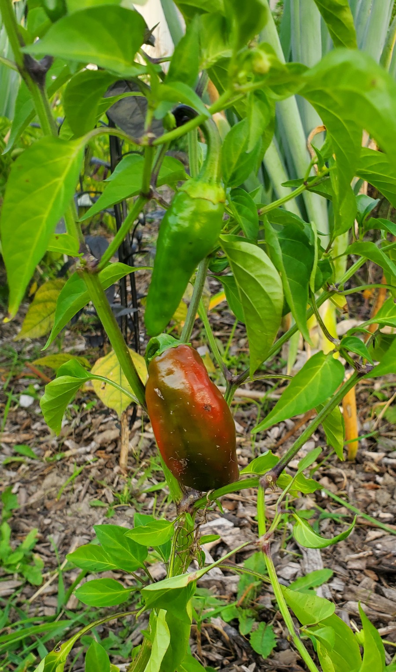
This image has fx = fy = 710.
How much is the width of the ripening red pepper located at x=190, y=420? In reality, the ripening red pepper located at x=190, y=420 is 4.5 cm wide.
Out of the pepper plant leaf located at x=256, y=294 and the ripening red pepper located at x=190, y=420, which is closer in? Out of the pepper plant leaf located at x=256, y=294 and the ripening red pepper located at x=190, y=420, closest to the camera is the pepper plant leaf.
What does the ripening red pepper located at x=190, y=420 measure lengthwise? The real-world length of the ripening red pepper located at x=190, y=420 comes to approximately 9.1 cm.
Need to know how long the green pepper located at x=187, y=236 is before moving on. Measured along its longest side, the green pepper located at x=187, y=236 is about 10.4 cm.
